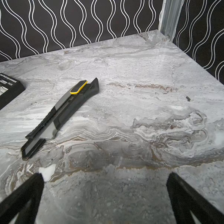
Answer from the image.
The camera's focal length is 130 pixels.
Input: How far must the end effector travel sideways and vertically to aim directly at the yellow slider located at (79, 87) in centimeters? Just the number. Positive means right and down.
Output: -4.9, -2.6
